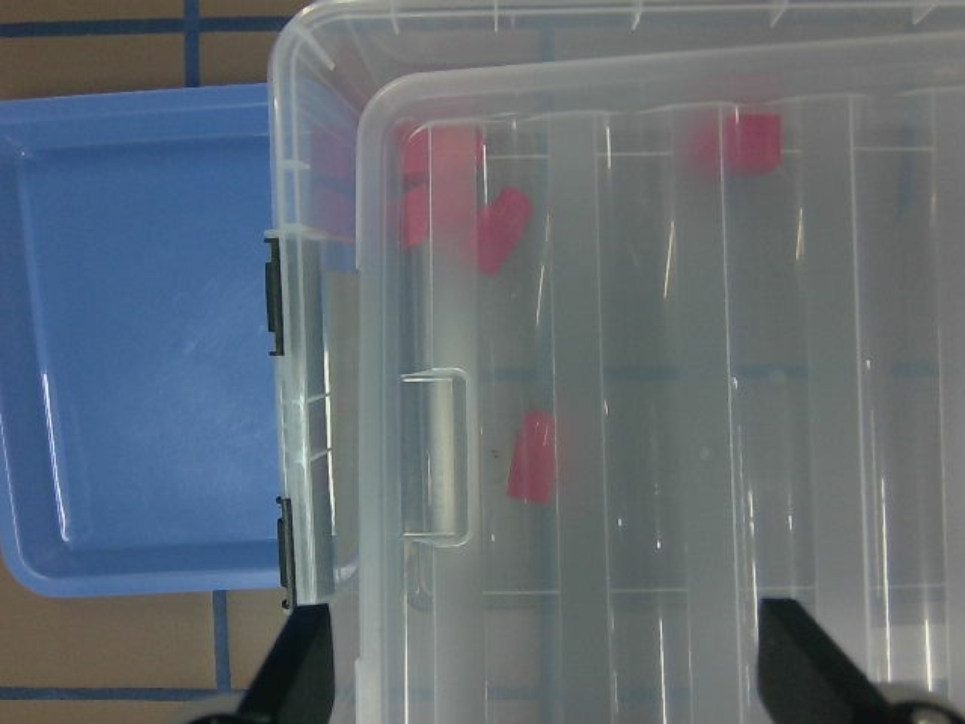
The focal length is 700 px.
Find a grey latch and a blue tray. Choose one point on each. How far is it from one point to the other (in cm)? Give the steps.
Grey latch: at (273, 303), depth ≈ 31.7 cm
Blue tray: at (136, 332), depth ≈ 48.4 cm
Offset across the image ≈ 14.6 cm
Depth offset = 48.4 - 31.7 = 16.7 cm
Distance = √(offset across the image² + depth offset²) = √(14.6² + 16.7²) = 22.2 cm
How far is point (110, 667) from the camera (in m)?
0.512
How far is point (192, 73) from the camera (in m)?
0.467
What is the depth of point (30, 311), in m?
0.481
